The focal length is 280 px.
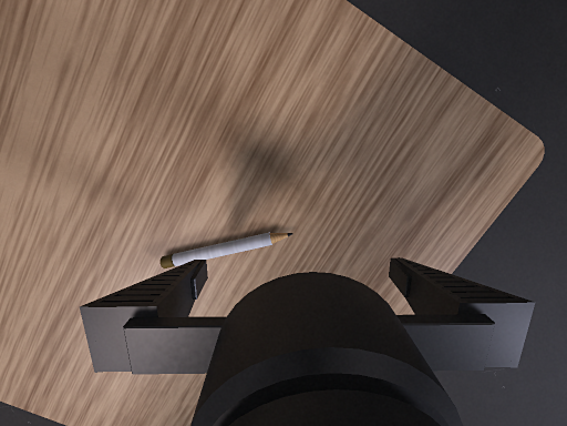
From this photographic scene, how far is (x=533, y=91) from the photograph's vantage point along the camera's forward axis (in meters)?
0.170

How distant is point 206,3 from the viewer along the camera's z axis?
154mm

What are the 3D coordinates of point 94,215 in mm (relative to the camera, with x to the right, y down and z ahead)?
(-127, 2, 185)

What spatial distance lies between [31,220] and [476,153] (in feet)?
0.979

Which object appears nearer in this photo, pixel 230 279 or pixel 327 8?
pixel 327 8

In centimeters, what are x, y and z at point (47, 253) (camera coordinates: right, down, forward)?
(-16.5, 2.8, 19.2)

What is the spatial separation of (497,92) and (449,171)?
0.175 feet

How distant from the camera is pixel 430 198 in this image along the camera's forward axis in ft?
0.611

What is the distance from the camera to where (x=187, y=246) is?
0.192 m

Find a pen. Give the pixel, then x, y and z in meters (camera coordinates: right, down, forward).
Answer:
[222, 249], at (-0.041, 0.024, 0.184)

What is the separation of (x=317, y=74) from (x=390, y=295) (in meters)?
0.161

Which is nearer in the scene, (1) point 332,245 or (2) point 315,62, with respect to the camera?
(2) point 315,62

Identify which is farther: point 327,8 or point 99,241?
point 99,241

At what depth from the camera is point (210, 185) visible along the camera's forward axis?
181 millimetres

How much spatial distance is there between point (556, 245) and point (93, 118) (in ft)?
1.066

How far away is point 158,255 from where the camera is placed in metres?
0.194

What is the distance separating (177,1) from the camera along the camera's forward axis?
0.153 meters

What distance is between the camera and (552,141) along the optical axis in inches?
7.02
